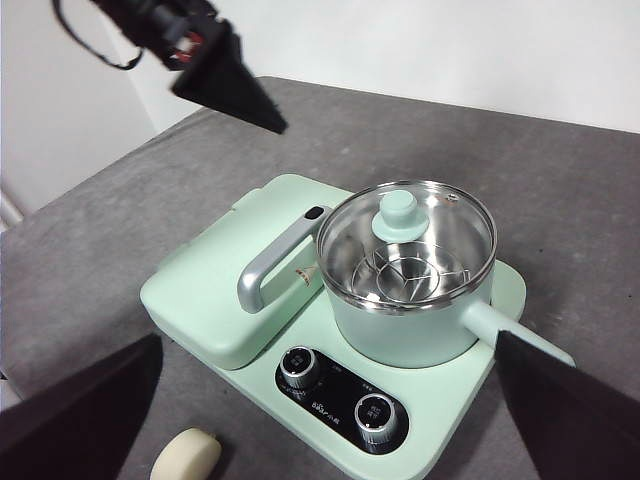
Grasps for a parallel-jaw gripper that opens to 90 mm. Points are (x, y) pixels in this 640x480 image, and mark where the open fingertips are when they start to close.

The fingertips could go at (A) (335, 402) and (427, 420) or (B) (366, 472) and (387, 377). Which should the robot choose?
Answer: A

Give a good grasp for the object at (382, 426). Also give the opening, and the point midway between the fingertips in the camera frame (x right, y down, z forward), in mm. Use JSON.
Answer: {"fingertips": [[341, 412], [416, 430]], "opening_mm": 63, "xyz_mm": [41, 149, 369]}

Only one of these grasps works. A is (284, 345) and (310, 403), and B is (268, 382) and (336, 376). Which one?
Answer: A

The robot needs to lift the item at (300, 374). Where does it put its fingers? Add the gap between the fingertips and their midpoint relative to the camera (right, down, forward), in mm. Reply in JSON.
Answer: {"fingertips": [[295, 344], [315, 395]], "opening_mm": 59, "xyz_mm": [-21, 120, 417]}

